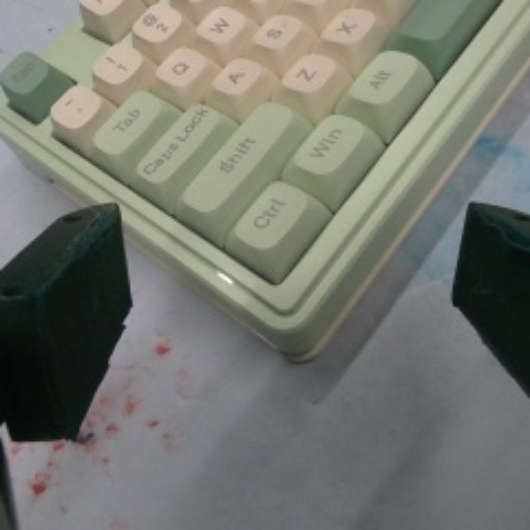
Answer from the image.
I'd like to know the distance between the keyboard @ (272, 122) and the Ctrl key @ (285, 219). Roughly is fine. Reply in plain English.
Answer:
They're about 30 millimeters apart.
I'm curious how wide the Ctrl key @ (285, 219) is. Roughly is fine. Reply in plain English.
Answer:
Roughly 17 millimeters.
